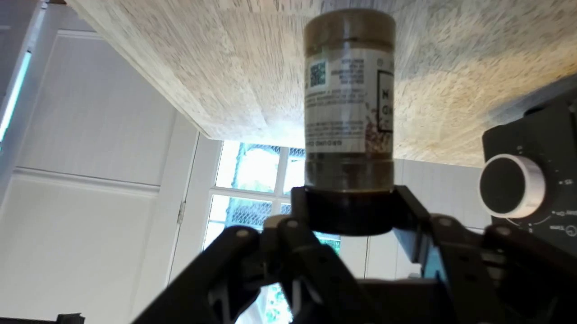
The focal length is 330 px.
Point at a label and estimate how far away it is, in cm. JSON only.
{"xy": [345, 98], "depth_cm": 14.6}
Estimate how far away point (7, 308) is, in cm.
162.8
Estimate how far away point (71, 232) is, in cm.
169.2
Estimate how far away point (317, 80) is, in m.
0.153
